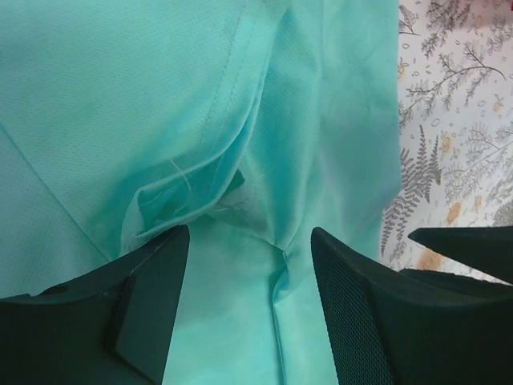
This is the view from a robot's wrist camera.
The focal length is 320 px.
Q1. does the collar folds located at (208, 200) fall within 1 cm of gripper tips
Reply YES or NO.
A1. NO

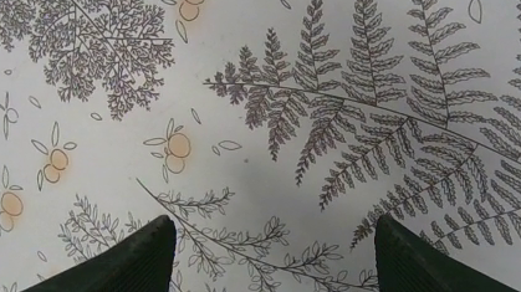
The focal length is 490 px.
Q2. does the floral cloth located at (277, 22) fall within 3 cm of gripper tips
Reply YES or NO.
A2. NO

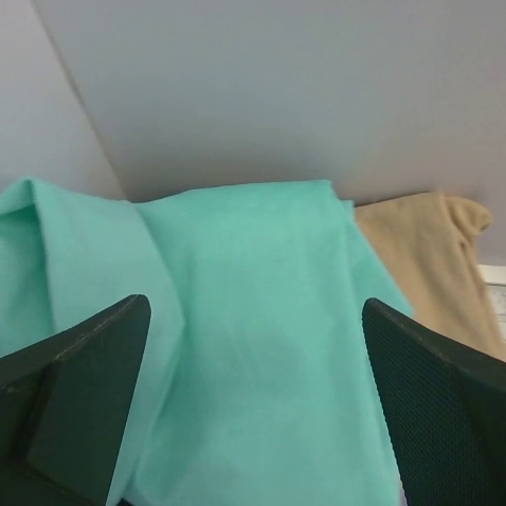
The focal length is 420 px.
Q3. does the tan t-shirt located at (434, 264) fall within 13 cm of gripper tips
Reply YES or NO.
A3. NO

